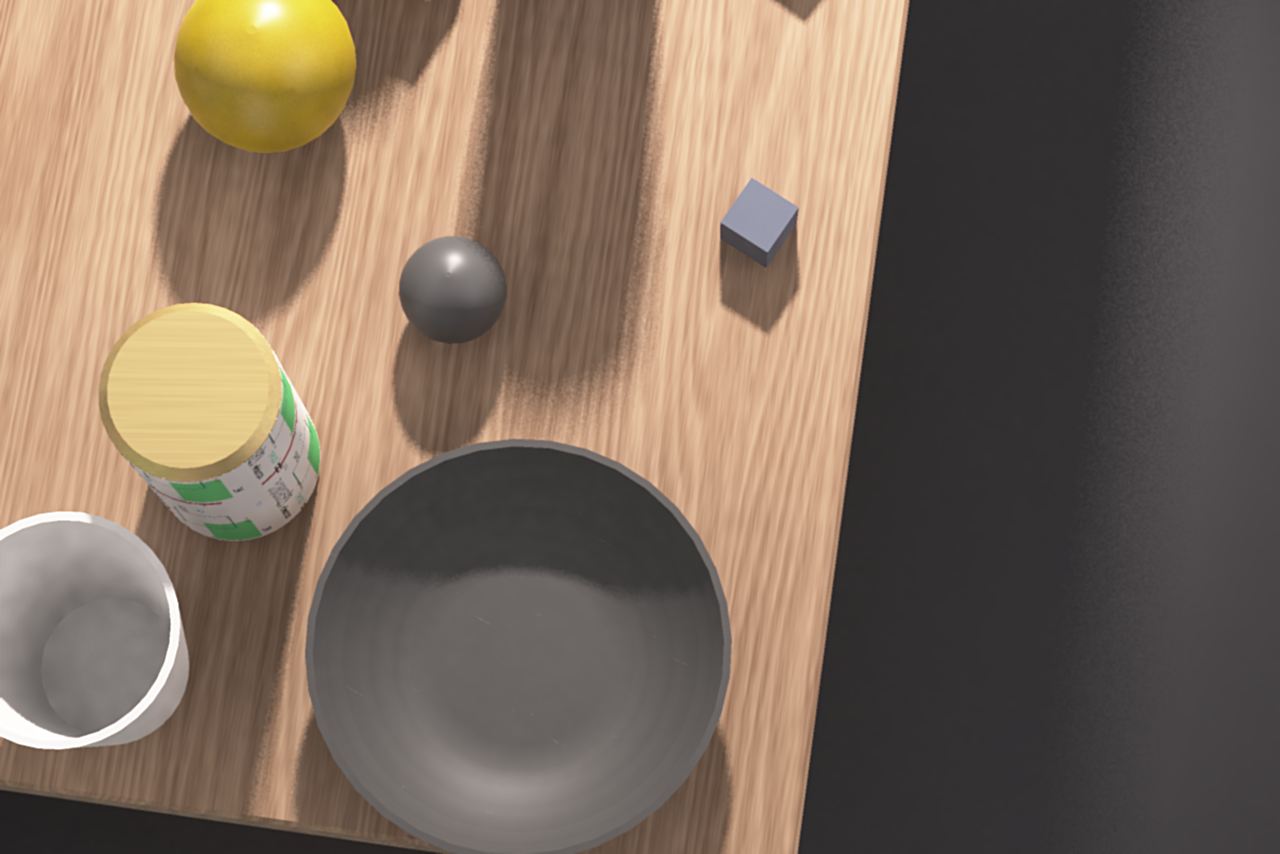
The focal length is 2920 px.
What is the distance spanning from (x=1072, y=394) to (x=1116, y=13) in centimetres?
29.1

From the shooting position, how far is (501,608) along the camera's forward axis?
1144 millimetres

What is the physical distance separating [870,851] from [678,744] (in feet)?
3.039

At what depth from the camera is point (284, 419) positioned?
3.481 ft

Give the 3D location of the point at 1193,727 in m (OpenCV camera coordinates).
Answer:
(0.384, 0.209, 2.026)

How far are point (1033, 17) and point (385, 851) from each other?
76.5cm

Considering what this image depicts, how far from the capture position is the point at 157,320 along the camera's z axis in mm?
1051

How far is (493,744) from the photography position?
44.58 inches

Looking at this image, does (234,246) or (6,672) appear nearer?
(6,672)

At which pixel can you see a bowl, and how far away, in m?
(518, 649), 1.141 m

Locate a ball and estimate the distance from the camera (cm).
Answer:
(264, 70), 112.8 cm

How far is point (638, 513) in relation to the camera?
1.133 meters

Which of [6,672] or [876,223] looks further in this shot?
[876,223]

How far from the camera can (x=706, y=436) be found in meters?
1.163

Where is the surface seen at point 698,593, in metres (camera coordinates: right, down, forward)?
(0.023, 0.064, 1.123)

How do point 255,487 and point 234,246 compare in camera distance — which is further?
point 234,246

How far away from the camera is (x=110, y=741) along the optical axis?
1079 mm

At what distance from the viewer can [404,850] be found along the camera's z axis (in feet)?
6.616

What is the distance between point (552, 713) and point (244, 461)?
0.566 ft
